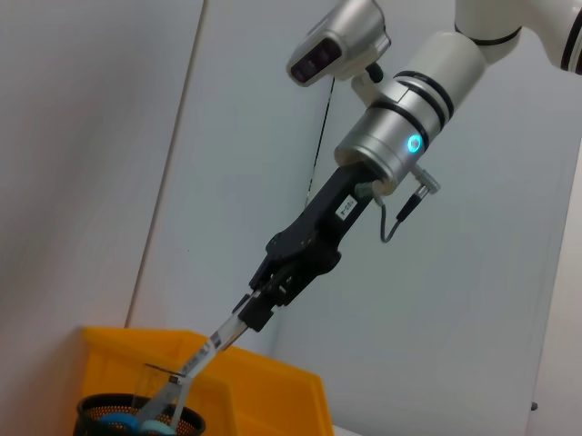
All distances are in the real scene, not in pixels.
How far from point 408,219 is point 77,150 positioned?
546 millimetres

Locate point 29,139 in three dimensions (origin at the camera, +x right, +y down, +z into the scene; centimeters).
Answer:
(-20.2, -6.4, 44.3)

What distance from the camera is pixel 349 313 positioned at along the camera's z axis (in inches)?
35.36

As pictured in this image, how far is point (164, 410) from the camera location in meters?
0.375

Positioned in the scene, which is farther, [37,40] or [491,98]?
[491,98]

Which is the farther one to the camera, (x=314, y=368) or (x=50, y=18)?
(x=314, y=368)

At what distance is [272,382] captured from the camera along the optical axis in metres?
0.556

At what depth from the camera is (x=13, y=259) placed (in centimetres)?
45.3

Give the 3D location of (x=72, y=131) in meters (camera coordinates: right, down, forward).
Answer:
(-0.181, -0.076, 0.476)

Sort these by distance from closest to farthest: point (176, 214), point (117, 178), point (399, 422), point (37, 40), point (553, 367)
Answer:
point (37, 40) < point (117, 178) < point (176, 214) < point (399, 422) < point (553, 367)

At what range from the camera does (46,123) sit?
45.3 cm

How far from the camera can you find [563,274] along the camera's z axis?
2296 millimetres

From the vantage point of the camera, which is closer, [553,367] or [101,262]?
[101,262]

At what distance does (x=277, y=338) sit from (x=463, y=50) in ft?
2.087

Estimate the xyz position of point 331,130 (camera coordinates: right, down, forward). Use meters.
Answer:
(0.080, -0.155, 0.949)

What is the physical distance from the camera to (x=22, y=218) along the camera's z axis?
45.2 cm

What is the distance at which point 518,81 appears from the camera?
0.837m

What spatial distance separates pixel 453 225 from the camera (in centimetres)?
84.6

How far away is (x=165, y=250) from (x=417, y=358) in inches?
17.32

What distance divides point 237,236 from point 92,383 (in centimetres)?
29.6

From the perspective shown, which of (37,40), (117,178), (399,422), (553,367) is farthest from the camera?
(553,367)

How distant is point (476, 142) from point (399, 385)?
1.278 feet

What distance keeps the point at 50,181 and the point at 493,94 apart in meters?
0.659
